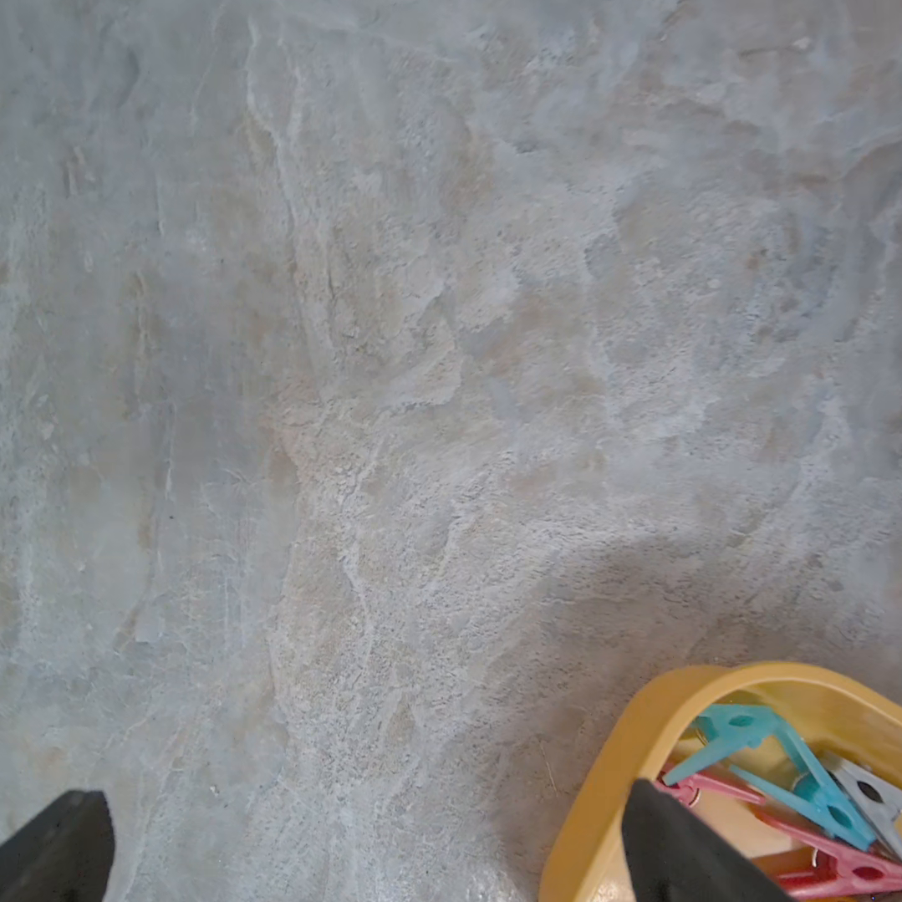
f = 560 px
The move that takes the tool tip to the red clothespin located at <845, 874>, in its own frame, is 189 millimetres right, 141 millimetres down and 72 millimetres forward.
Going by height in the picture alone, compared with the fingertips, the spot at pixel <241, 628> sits higher.
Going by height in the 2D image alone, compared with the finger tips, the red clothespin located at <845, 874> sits lower.
